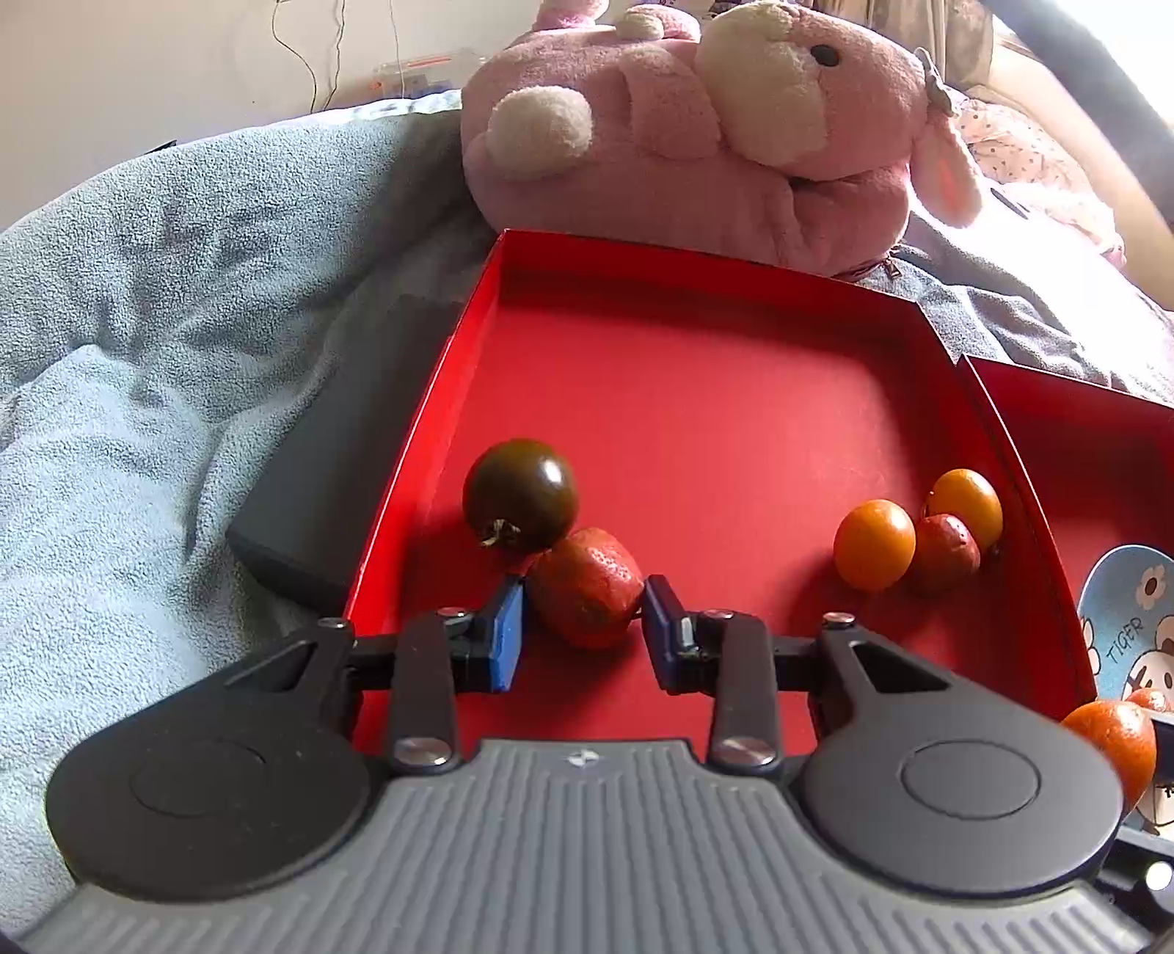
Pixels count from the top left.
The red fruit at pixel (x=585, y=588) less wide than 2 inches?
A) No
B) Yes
B)
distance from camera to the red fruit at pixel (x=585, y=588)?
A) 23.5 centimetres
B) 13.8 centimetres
B)
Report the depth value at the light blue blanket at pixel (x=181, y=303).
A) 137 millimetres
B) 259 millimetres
B)
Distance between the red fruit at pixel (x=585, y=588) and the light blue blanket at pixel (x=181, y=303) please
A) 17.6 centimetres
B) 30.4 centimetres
B)
